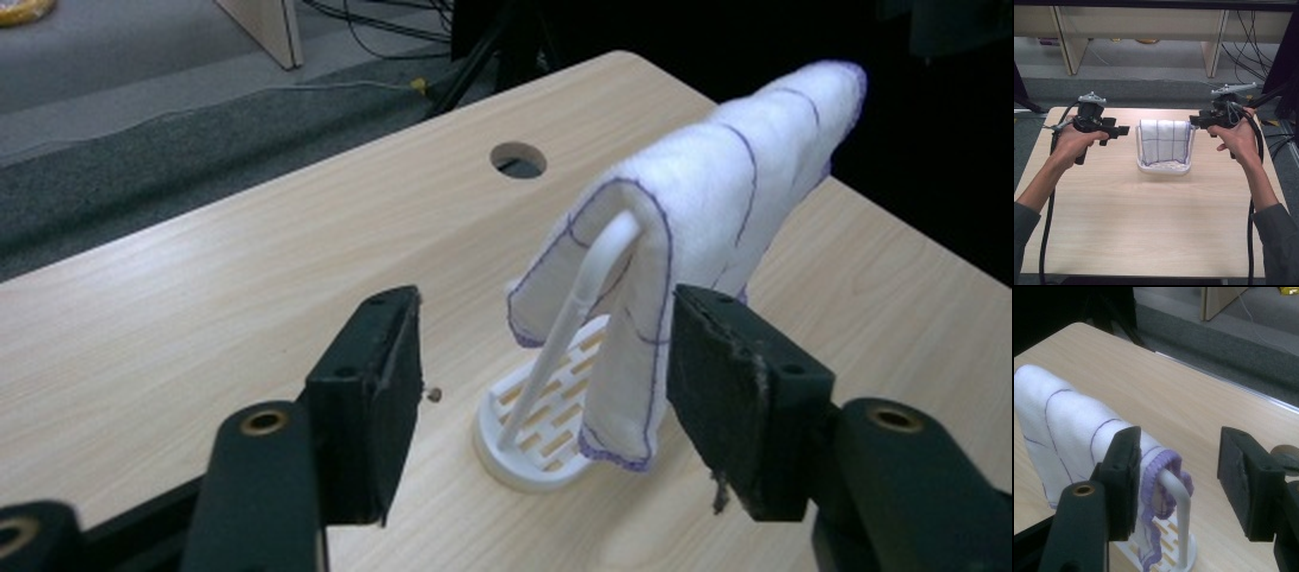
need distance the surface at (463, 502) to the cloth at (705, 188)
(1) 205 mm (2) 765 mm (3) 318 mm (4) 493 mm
(1) 205 mm
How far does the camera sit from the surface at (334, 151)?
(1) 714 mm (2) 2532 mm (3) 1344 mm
(3) 1344 mm
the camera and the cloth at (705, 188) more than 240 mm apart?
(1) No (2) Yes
(1) No
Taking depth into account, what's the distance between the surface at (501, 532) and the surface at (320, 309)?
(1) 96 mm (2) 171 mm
(2) 171 mm
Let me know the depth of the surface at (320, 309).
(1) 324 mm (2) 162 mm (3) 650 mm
(1) 324 mm
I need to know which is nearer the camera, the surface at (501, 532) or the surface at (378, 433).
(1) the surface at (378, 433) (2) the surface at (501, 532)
(1) the surface at (378, 433)
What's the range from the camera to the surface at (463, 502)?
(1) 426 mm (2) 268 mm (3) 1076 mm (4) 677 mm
(2) 268 mm
